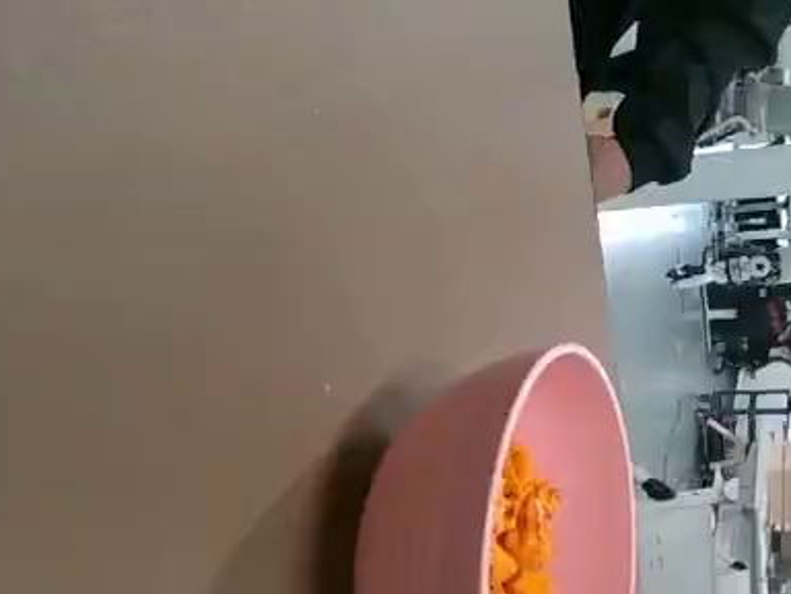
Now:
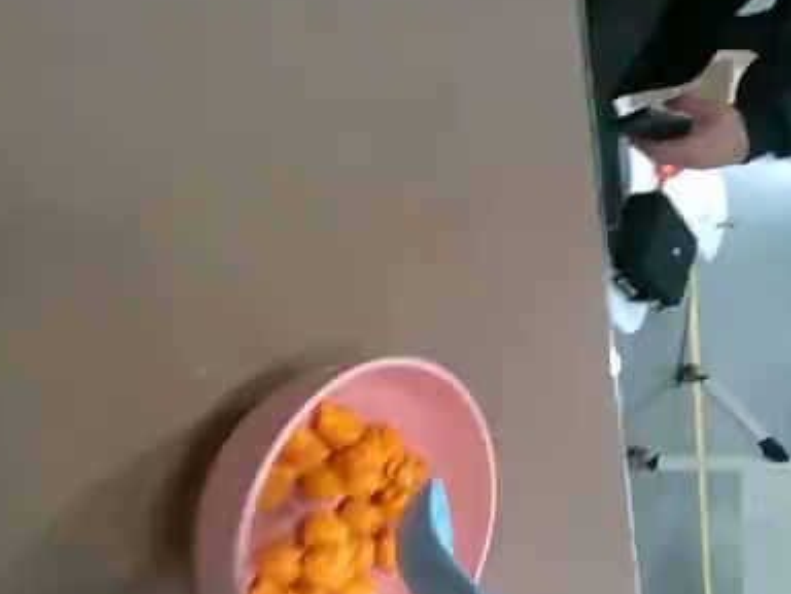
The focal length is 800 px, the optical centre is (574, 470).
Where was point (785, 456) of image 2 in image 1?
[670, 494]
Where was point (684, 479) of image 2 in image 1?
hidden
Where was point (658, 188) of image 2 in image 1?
hidden
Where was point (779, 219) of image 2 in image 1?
[620, 268]
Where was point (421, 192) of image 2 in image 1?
[483, 175]
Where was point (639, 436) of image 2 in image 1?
hidden
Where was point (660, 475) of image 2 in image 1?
hidden
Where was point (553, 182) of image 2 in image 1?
[568, 180]
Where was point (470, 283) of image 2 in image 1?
[525, 286]
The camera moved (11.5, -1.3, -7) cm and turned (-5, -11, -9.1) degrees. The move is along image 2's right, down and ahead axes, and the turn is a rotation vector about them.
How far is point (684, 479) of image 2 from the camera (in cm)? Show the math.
Same point in image 1: hidden, so can't triangulate
Depth: about 293.0 cm
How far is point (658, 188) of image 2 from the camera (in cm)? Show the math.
Same point in image 1: hidden, so can't triangulate
Depth: about 201.0 cm
